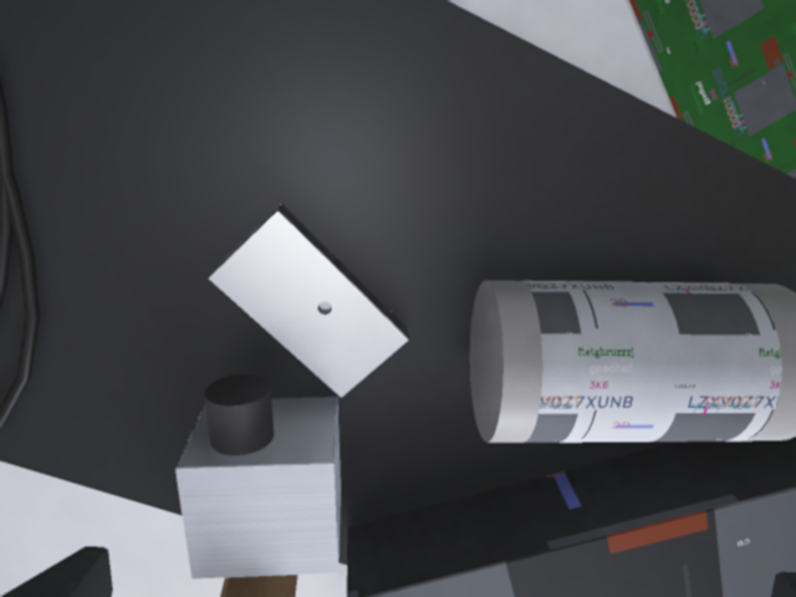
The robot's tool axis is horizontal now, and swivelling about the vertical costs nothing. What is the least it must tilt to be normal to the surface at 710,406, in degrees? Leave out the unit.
86

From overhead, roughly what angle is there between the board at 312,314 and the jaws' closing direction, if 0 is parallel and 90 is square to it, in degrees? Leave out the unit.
46

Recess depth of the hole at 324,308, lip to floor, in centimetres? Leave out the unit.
0.7

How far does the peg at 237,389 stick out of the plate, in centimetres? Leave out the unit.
2.4

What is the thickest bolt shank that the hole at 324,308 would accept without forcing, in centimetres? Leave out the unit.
0.7

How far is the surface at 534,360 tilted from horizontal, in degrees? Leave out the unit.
27

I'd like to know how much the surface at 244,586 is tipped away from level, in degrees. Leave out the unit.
90

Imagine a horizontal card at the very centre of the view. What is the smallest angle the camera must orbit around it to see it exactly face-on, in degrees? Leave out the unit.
21

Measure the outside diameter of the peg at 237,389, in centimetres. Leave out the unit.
2.8

